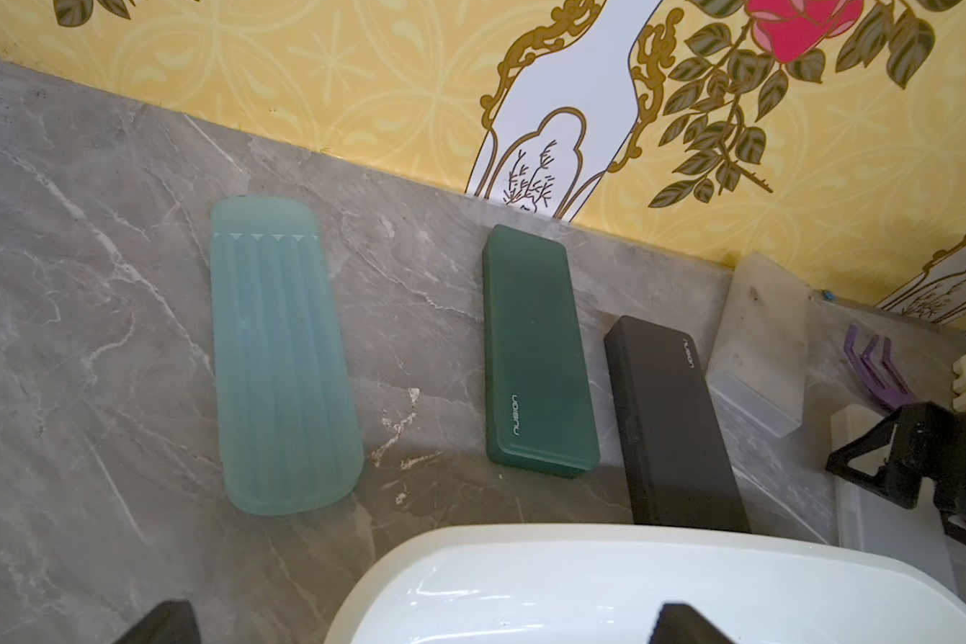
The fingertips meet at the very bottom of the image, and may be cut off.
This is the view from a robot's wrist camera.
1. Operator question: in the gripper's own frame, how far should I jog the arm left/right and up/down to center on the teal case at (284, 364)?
8 centimetres to the left, then 5 centimetres down.
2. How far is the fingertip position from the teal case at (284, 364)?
About 23 centimetres.
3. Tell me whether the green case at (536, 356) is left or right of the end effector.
Right.
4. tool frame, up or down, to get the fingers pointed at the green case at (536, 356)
Down.
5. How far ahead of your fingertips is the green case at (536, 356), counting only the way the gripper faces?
About 24 centimetres.
